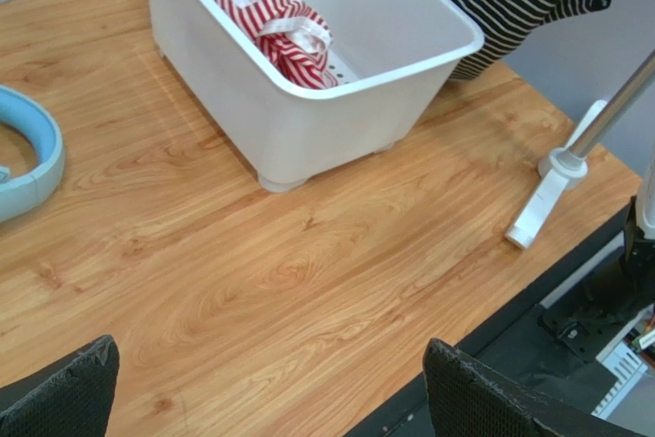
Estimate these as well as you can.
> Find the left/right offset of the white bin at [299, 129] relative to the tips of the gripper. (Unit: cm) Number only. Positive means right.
2.3
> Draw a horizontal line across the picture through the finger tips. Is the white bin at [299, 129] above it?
yes
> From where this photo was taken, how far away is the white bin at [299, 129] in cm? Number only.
50.6
